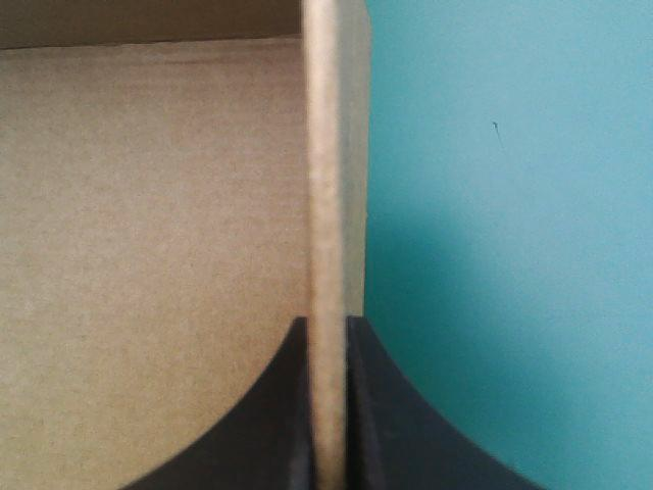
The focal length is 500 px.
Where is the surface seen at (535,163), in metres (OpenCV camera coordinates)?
(0.111, -0.030, 0.268)

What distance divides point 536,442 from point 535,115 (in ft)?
0.541

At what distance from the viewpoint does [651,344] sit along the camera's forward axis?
0.762ft

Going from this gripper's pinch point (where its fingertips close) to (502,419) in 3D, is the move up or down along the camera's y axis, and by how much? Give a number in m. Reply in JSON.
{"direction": "down", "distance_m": 0.064}

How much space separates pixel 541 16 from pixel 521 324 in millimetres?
170

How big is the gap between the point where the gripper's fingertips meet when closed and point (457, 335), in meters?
0.157

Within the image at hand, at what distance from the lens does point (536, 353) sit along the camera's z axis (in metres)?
0.248

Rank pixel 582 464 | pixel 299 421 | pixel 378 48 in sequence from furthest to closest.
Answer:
pixel 378 48 > pixel 582 464 > pixel 299 421

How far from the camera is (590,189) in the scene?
25.6cm

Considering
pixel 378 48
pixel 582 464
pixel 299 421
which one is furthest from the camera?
pixel 378 48

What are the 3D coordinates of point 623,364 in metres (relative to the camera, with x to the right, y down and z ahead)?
(0.137, 0.066, 0.234)

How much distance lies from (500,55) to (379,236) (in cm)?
12.3

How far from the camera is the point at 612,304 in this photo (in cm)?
24.1

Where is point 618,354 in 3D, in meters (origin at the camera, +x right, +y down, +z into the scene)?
(0.136, 0.062, 0.236)

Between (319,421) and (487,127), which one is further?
(487,127)

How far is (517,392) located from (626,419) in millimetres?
46

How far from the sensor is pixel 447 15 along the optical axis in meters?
0.304

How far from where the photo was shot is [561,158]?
26.4 centimetres

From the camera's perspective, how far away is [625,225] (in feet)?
0.811

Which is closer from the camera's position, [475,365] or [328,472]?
[328,472]

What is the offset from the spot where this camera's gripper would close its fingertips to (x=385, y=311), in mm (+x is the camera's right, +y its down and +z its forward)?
(31, 18, 154)

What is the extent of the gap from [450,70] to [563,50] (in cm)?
6.0

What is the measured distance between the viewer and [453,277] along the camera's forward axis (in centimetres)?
26.9

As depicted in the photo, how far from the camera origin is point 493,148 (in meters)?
0.277

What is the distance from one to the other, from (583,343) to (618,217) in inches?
2.51

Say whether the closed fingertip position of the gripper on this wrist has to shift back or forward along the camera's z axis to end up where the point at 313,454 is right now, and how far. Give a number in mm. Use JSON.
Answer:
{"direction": "back", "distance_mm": 36}

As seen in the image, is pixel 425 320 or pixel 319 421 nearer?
pixel 319 421
